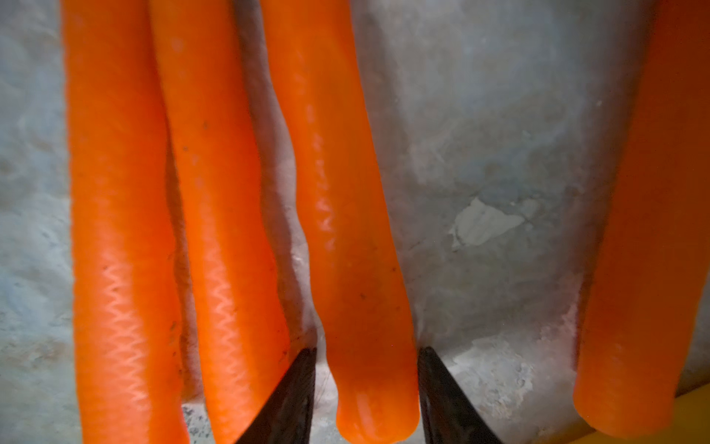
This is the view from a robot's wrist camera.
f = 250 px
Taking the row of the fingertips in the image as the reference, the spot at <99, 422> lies below it.
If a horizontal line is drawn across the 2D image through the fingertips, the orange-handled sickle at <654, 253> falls above it.
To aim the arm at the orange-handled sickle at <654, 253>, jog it 7.8 cm right and 5.0 cm up.
